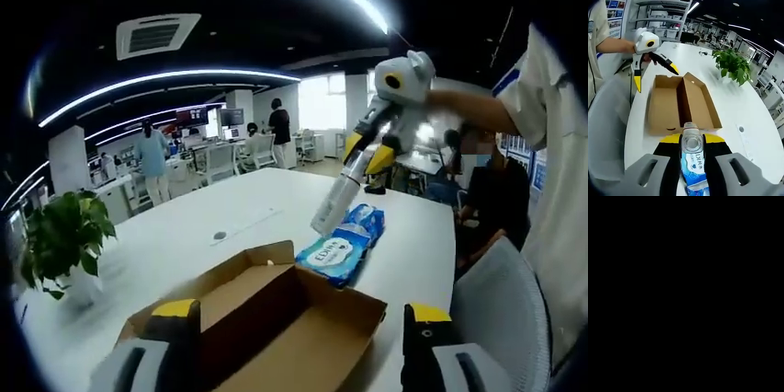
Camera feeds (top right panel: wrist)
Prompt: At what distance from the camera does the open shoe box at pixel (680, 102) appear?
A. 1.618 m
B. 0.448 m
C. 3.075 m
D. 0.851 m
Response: B

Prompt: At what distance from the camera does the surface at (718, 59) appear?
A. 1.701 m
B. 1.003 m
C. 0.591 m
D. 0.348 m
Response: C

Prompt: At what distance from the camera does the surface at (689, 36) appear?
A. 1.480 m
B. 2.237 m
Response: B

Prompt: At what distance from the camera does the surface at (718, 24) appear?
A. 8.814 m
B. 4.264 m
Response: B

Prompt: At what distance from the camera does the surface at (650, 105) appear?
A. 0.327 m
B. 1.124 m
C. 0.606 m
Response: A

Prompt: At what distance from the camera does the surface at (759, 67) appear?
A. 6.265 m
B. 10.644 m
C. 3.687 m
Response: C

